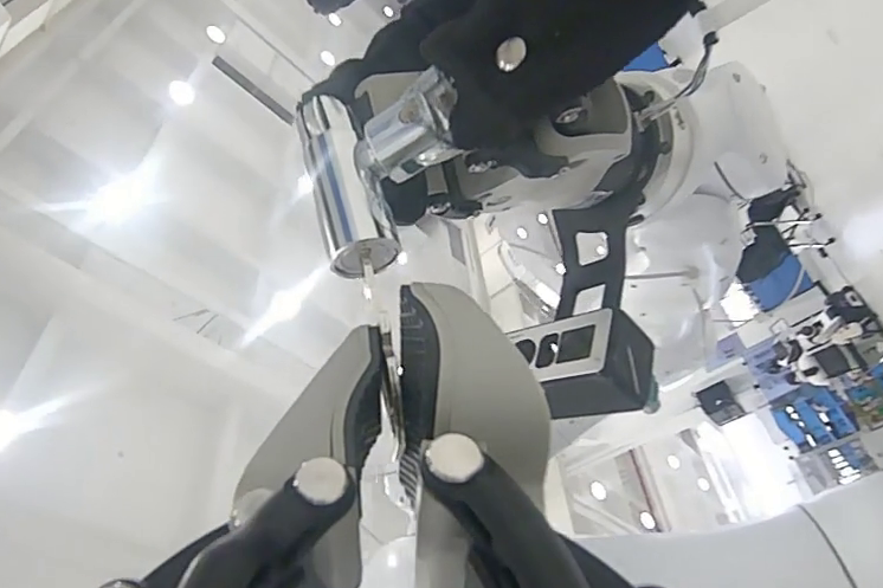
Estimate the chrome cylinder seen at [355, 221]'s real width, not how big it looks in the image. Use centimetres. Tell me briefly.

To grasp the chrome cylinder seen at [355, 221], the gripper must open about 1.8 centimetres.

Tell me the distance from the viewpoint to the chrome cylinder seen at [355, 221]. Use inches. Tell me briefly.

The distance between the lens and the chrome cylinder seen at [355, 221] is 5.7 inches.

